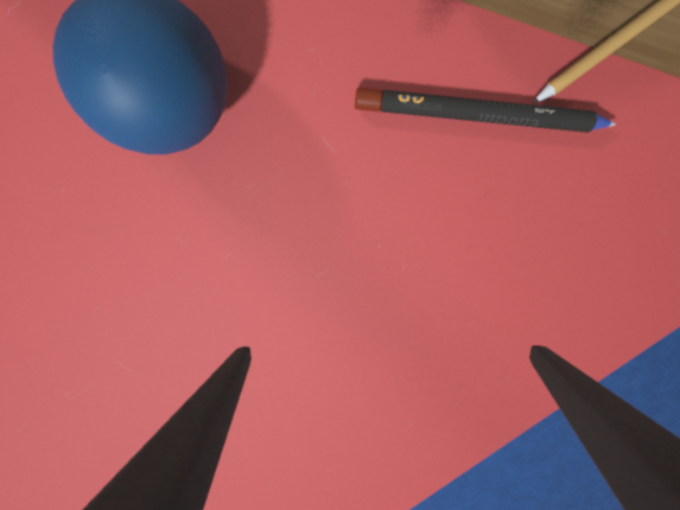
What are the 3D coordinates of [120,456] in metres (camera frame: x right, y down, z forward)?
(-0.167, 0.153, 0.295)

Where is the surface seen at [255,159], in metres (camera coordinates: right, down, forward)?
(-0.047, -0.053, 0.216)

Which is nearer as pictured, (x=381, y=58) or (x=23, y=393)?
(x=381, y=58)

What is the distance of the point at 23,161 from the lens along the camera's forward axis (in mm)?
218

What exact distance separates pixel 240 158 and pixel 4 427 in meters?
0.272

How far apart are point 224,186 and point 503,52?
163 millimetres

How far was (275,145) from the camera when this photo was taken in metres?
0.213

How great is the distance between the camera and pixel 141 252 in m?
0.236

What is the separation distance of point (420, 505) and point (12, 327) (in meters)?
1.459

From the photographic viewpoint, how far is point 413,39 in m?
0.194

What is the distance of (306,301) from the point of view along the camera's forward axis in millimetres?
247

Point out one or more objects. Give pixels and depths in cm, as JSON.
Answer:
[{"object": "pen", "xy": [478, 110], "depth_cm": 19.6}, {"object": "ball", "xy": [140, 68], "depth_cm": 14.2}]

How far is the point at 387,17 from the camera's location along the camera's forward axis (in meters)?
0.191

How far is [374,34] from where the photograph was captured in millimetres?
194

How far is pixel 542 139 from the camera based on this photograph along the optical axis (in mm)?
210

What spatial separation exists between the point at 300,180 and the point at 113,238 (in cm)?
11.9

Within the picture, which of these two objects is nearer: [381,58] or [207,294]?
[381,58]
